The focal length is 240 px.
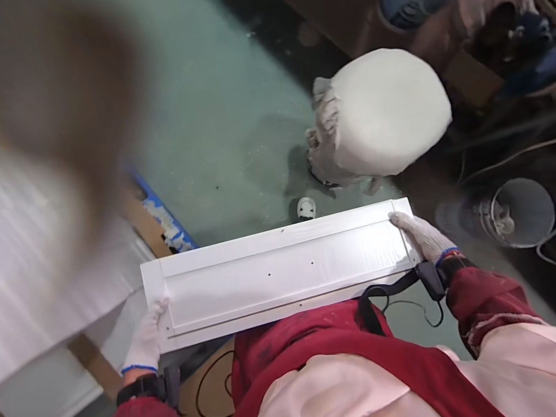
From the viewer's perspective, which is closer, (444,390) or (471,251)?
(444,390)

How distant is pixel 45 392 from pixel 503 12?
2.138m

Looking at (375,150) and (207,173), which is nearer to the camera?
(375,150)

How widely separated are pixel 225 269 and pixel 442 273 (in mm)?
433

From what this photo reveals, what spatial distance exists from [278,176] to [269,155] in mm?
121

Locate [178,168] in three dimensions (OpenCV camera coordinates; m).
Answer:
(-0.506, -0.204, 1.208)

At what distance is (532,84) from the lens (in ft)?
3.445

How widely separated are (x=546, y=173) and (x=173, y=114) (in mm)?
1771

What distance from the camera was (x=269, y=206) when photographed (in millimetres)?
1257

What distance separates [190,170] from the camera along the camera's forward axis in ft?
4.016

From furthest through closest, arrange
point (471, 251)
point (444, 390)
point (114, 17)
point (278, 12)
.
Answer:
point (471, 251)
point (278, 12)
point (114, 17)
point (444, 390)

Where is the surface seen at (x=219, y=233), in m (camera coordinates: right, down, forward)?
(-0.294, 0.129, 1.193)

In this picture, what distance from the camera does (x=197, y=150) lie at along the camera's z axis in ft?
4.207

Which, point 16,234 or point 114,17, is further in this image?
point 114,17

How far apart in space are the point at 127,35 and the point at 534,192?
1.955 metres

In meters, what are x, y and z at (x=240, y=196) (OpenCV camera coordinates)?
(-0.197, -0.063, 1.247)

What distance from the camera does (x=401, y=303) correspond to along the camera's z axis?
0.613 m

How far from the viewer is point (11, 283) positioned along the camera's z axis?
48.9 centimetres

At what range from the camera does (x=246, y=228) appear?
48.45 inches

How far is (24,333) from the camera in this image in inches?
17.46

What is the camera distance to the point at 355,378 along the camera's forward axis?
0.186 m

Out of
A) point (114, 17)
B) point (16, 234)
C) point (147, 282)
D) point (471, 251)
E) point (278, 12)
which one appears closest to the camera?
point (147, 282)

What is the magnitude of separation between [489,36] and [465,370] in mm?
1438
